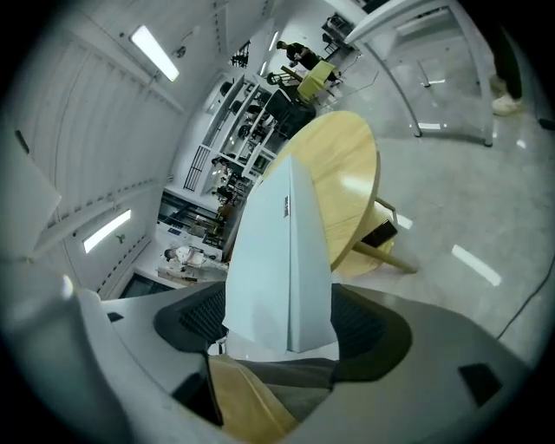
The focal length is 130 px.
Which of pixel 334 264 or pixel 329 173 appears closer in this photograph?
pixel 334 264

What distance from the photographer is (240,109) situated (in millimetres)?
2250

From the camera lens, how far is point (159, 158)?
8.446 feet

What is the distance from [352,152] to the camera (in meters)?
0.180

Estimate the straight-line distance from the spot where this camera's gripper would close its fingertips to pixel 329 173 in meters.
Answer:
0.203

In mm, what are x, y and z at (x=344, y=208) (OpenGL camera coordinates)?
(91, 15, -162)

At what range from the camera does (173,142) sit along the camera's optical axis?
2664 mm

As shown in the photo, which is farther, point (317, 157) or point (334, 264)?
point (317, 157)

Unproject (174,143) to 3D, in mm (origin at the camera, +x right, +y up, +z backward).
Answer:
(-2709, 2044, -2694)

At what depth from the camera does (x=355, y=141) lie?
180 millimetres

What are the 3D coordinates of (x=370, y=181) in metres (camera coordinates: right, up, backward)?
(0.117, 0.047, -0.138)

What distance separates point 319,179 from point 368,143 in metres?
0.105

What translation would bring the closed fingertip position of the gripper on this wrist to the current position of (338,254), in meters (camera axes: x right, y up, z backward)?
(0.082, 0.011, -0.039)

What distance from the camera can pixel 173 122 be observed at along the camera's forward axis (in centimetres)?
233.8

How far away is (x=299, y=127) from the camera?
166.7 centimetres

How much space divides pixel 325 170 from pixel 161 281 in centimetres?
448.4

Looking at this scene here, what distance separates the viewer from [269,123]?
2589 millimetres

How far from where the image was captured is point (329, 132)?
0.259 metres

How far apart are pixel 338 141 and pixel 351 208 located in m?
0.157

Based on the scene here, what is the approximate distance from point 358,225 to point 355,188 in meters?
0.053

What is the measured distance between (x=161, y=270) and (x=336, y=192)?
3.740 m

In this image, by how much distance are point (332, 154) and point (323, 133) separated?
110 millimetres
